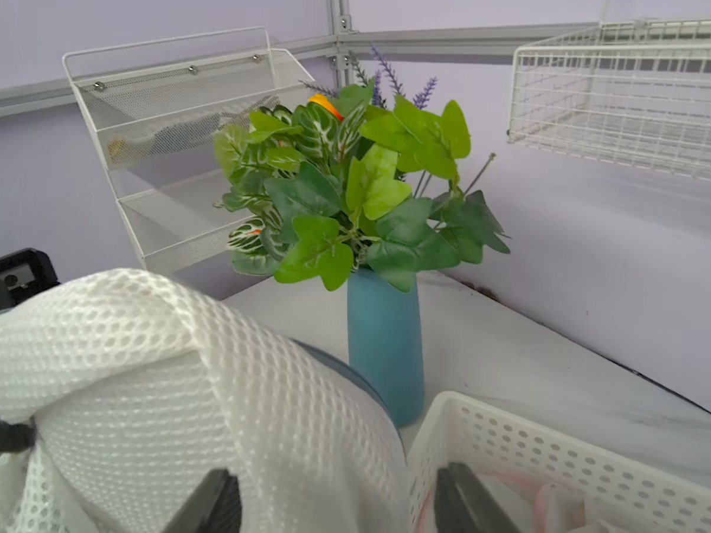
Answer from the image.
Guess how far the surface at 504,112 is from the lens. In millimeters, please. 572 millimeters
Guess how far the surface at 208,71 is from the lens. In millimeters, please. 639 millimeters
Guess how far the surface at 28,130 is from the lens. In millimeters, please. 541 millimeters
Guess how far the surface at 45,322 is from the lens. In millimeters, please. 111 millimeters
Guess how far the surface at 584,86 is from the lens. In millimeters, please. 467 millimeters
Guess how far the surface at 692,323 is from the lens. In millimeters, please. 482 millimeters
